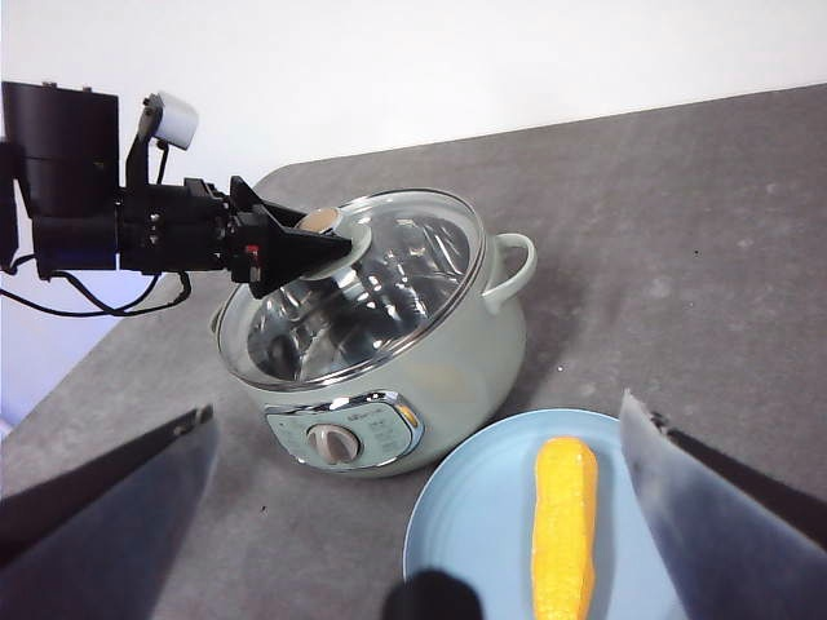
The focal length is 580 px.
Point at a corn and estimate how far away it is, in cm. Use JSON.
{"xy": [565, 523], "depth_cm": 36.4}
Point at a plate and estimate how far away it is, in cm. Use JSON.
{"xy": [465, 544], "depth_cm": 41.5}
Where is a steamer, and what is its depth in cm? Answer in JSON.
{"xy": [427, 350], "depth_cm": 40.3}
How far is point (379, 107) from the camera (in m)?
0.933
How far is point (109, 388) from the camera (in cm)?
75.9
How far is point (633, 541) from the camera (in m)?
0.373
